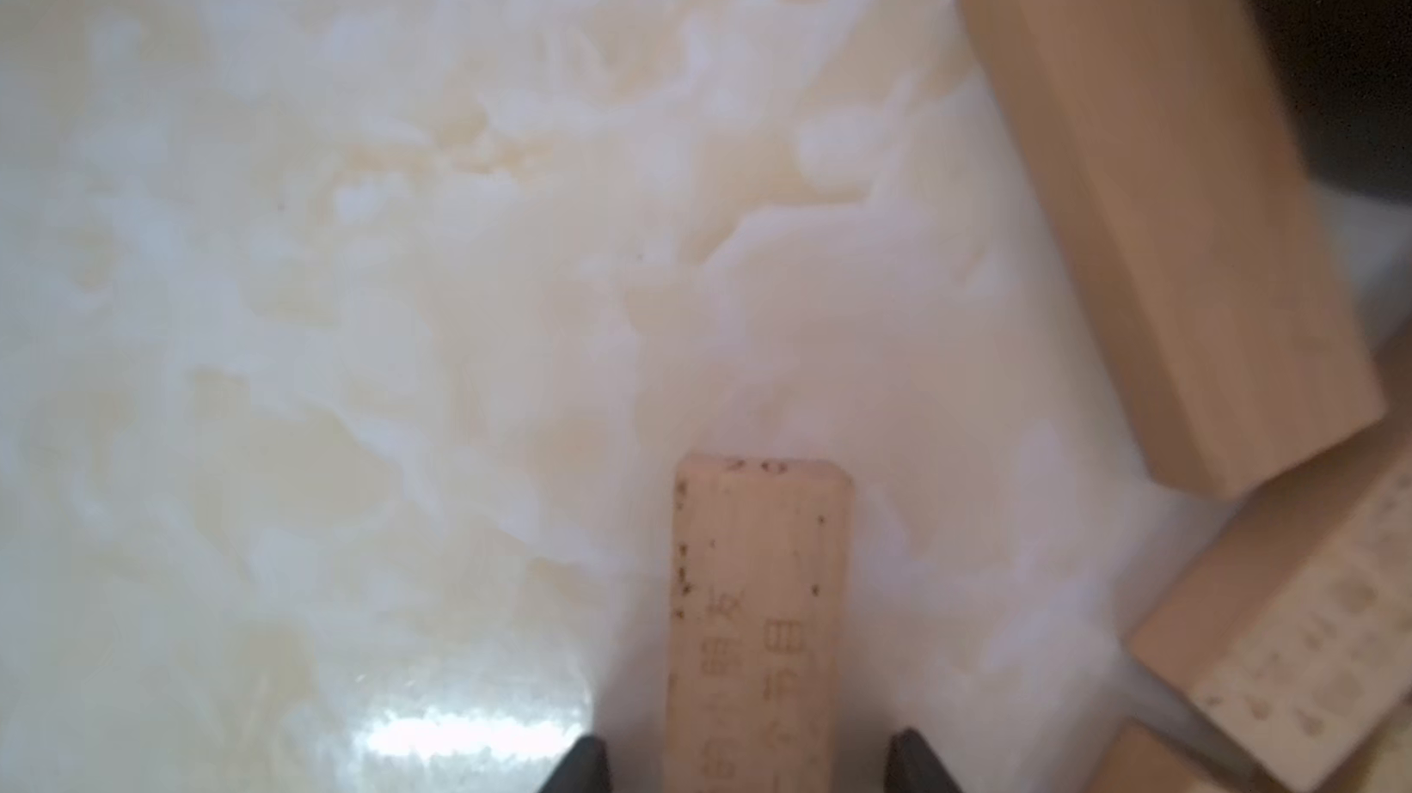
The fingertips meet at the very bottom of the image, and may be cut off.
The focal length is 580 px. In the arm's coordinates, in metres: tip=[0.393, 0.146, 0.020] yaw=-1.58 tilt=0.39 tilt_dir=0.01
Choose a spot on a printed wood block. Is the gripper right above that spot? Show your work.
Printed wood block: at (759, 602)
Spot straight below the gripper: (742, 769)
Offset right in the image ≈ 0.002 m
Offset up in the image ≈ 0.032 m
Image right, in the arm's axes = (cos(yaw), sin(yaw)) = (cos(-1.58), sin(-1.58)) = (-0.009, -1.000)
Image up, in the arm's axes = (-sin(yaw), cos(yaw)) = (1.000, -0.009)
Move = offset right × image right + offset up × image up = 0.002 × (-0.009, -1.000) + 0.032 × (1.000, -0.009) = (0.032, -0.002) m
Target = tip + move = (0.393, 0.146) + (0.032, -0.002) = (0.425, 0.144) m
Distance to move = √(0.032² + (-0.002)²) = 0.032 m
Lined up (within 0.02 m)? 0.032 ≥ 0.02, so no
